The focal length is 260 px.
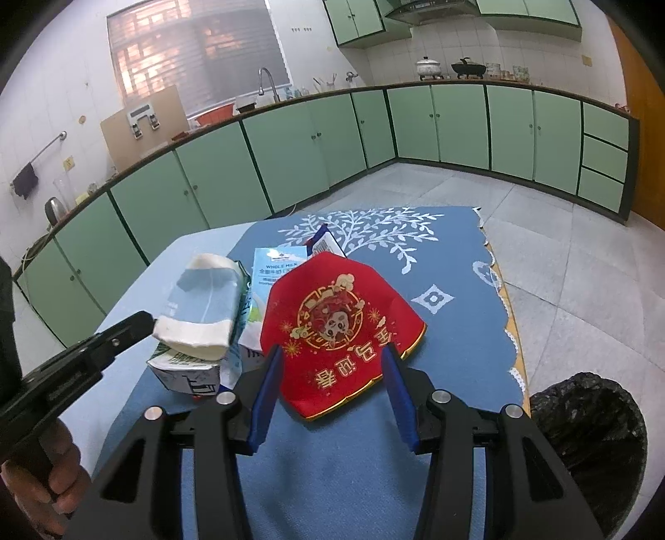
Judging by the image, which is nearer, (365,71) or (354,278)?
(354,278)

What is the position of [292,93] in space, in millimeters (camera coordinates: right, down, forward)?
(-365, -1725, 1827)

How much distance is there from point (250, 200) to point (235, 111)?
2.056 feet

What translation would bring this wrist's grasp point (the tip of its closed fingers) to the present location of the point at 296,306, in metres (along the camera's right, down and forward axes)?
(-0.020, -0.024, 0.007)

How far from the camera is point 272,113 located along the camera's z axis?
1.342m

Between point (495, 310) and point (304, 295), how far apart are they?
0.152 m

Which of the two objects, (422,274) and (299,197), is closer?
(422,274)

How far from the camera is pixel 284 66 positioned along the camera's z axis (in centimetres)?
165.2

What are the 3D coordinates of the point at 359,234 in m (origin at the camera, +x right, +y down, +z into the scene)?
(0.031, -0.056, 0.294)

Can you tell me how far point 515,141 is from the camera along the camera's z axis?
1.261 meters

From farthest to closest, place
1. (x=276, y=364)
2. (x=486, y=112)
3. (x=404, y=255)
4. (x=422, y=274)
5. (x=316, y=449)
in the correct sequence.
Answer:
(x=486, y=112) → (x=404, y=255) → (x=422, y=274) → (x=316, y=449) → (x=276, y=364)

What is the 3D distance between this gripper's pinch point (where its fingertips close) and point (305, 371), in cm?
2.3

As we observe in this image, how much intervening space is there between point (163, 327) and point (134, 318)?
26 mm

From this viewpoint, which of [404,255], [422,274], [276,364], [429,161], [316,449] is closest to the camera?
[276,364]

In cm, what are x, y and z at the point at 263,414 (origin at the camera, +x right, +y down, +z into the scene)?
(-2.4, 4.6, 7.9)

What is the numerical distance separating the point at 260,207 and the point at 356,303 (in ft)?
5.308

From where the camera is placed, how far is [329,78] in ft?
6.373

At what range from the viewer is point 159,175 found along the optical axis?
1093 millimetres

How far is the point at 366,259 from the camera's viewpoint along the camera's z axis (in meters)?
0.255

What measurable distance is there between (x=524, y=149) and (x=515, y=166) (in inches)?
6.72

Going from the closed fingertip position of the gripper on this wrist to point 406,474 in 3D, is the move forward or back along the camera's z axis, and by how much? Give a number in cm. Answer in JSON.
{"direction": "back", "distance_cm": 2.4}

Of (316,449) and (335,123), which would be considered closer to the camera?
(316,449)

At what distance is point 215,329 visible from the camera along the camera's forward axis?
0.155 metres

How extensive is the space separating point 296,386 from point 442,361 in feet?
0.316

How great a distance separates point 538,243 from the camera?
939 mm

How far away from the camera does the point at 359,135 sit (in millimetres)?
1854

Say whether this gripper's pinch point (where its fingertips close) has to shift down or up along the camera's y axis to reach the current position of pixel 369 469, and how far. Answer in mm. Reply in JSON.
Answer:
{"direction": "down", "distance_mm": 67}
